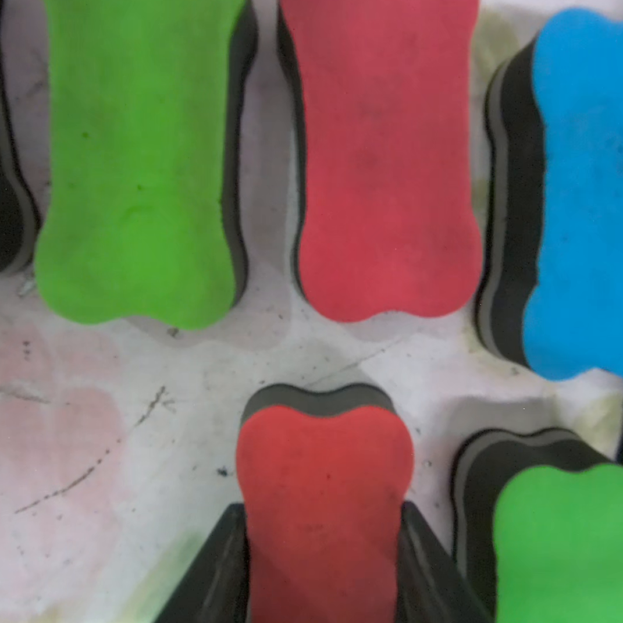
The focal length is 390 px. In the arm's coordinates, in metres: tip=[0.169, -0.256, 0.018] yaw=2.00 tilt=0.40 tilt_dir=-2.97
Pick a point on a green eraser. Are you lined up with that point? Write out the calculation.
Green eraser: pixel (568, 556)
Spot straight below the gripper: (320, 525)
Error right in the image ~ 0.057 m
Error up in the image ~ -0.005 m
Image right, in the arm's axes = (cos(yaw), sin(yaw)) = (cos(2.00), sin(2.00)) = (-0.416, 0.909)
Image up, in the arm's axes = (-sin(yaw), cos(yaw)) = (-0.909, -0.416)
Move = error right * image right + error up * image up = 0.057 * (-0.416, 0.909) + (-0.005) * (-0.909, -0.416) = (-0.019, 0.054) m
New position = tip + move = (0.169, -0.256) + (-0.019, 0.054) = (0.150, -0.202) m
Distance to move = sqrt((-0.019)**2 + 0.054**2) = 0.057 m
Lined up (within 0.02 m)? 0.057 >= 0.02, so no
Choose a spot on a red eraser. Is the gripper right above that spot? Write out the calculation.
Red eraser: pixel (322, 479)
Spot straight below the gripper: (320, 525)
Error right in the image ~ -0.001 m
Error up in the image ~ 0.017 m
Image right, in the arm's axes = (cos(yaw), sin(yaw)) = (cos(2.00), sin(2.00)) = (-0.416, 0.909)
Image up, in the arm's axes = (-sin(yaw), cos(yaw)) = (-0.909, -0.416)
Move = error right * image right + error up * image up = -0.001 * (-0.416, 0.909) + 0.017 * (-0.909, -0.416) = (-0.015, -0.008) m
New position = tip + move = (0.169, -0.256) + (-0.015, -0.008) = (0.154, -0.264) m
Distance to move = sqrt((-0.015)**2 + (-0.008)**2) = 0.017 m
Lined up (within 0.02 m)? 0.017 < 0.02, so yes
